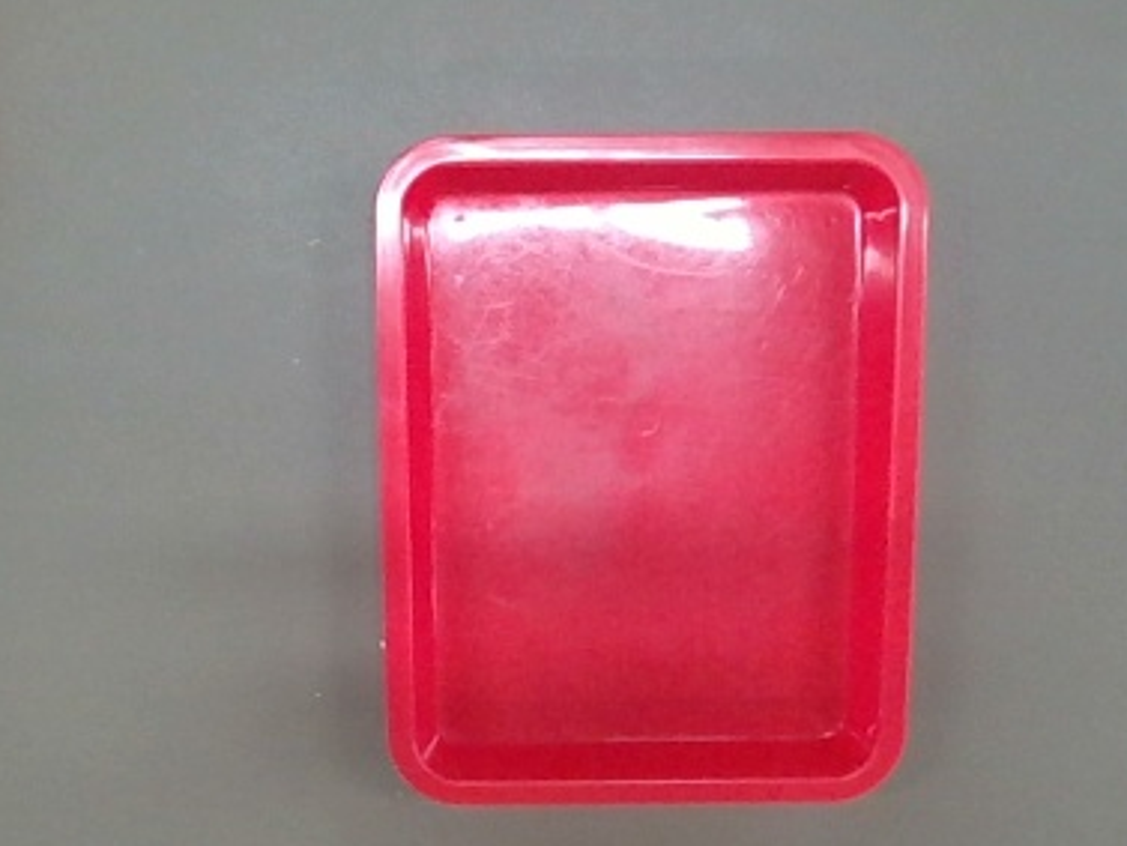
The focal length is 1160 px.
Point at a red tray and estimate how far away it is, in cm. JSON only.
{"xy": [408, 494], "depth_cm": 57.1}
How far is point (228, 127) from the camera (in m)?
0.575
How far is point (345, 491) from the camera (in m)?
0.602
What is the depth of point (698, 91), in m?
0.570
